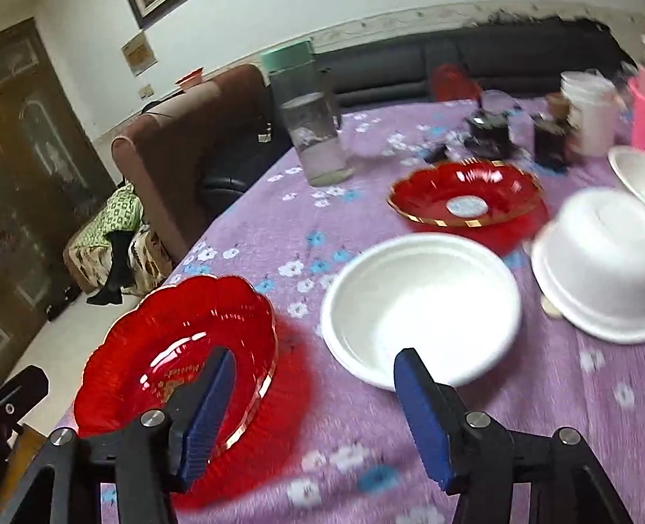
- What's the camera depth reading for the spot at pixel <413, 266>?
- 26 centimeters.
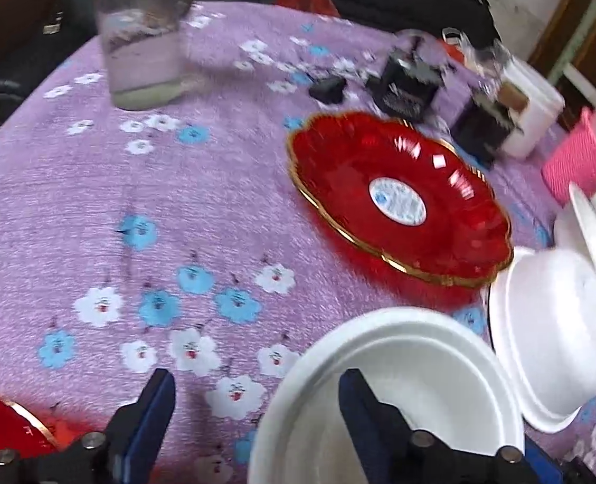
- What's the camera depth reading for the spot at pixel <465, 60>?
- 95 centimeters.
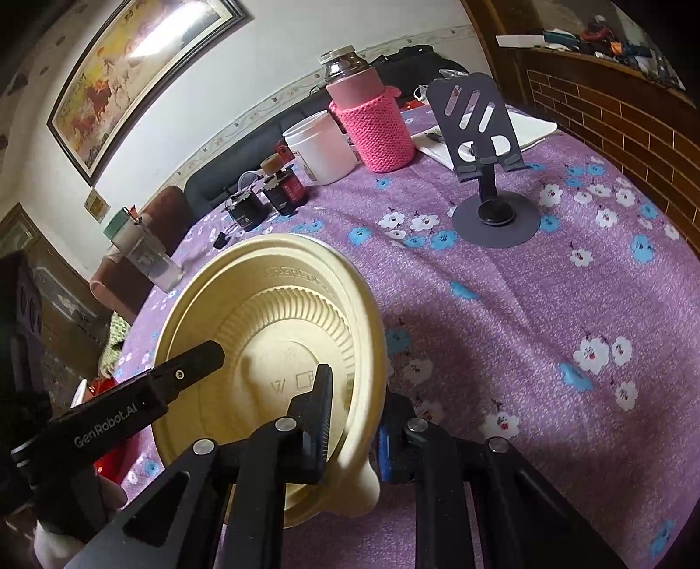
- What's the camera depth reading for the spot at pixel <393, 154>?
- 31 centimeters.
